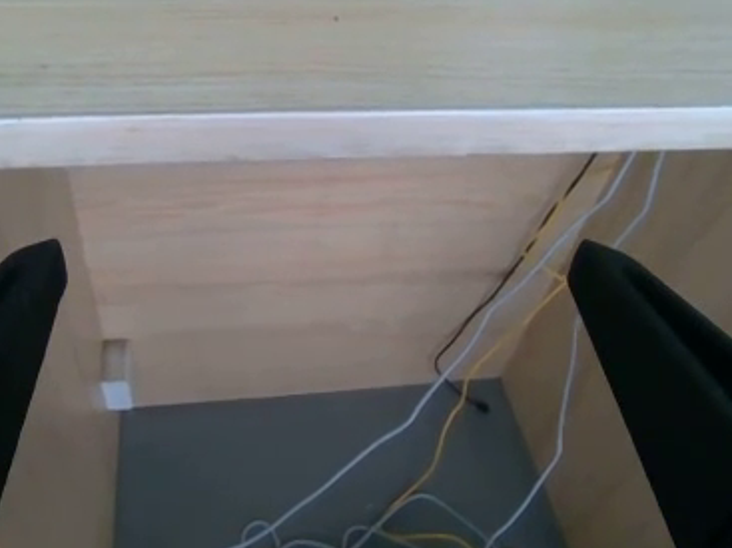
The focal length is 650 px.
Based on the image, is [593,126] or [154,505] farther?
[154,505]

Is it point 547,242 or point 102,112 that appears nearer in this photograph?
point 102,112

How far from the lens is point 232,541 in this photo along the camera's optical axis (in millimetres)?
1018

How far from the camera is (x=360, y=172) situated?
86.1 centimetres

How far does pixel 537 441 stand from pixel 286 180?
2.222 ft

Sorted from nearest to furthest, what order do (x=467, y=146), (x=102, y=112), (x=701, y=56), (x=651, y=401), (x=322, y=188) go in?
(x=651, y=401), (x=102, y=112), (x=467, y=146), (x=701, y=56), (x=322, y=188)

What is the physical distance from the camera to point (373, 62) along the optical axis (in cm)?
22.2

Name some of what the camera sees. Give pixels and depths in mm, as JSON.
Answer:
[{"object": "bench", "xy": [236, 16], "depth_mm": 233}]

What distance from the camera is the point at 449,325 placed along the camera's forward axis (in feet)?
3.820

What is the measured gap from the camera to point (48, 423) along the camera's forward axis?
2.015ft

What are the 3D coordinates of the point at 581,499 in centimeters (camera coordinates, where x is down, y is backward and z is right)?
(36.0, -108.8, 33.5)

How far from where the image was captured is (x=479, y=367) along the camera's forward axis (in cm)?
126.4

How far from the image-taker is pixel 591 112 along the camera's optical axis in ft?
0.698

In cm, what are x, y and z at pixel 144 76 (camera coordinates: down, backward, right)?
(-6.1, -19.5, -6.8)

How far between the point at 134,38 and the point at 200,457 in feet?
3.243

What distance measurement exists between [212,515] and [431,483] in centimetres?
37.8

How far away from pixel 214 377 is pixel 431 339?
1.274 feet

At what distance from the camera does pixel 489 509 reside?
3.741 ft
